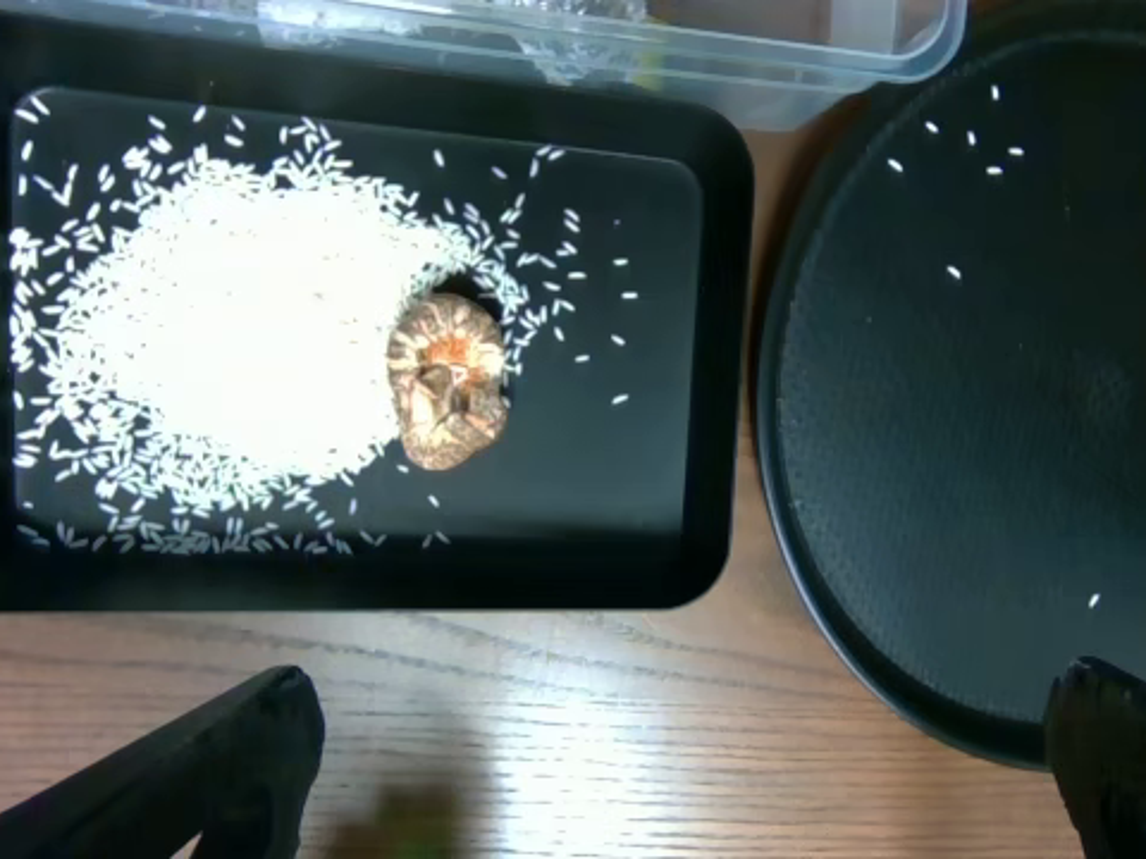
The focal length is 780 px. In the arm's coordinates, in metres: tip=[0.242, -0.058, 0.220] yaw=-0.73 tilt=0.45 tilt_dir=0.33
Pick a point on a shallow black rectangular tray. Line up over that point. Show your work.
Shallow black rectangular tray: pixel (588, 509)
Spot straight below the gripper: (555, 473)
Error right in the image ≈ 0.013 m
Error up in the image ≈ -0.015 m
Image right, in the arm's axes = (cos(yaw), sin(yaw)) = (cos(-0.73), sin(-0.73)) = (0.745, -0.667)
Image up, in the arm's axes = (-sin(yaw), cos(yaw)) = (0.667, 0.745)
Move = error right × image right + error up × image up = 0.013 × (0.745, -0.667) + (-0.015) × (0.667, 0.745) = (0.000, -0.020) m
Target = tip + move = (0.242, -0.058) + (0.000, -0.020) = (0.242, -0.078) m
Distance to move = √(0.000² + (-0.020)²) = 0.02000 m
Lined up to begin with (within 0.02 m)? 0.02000 ≥ 0.02, so no
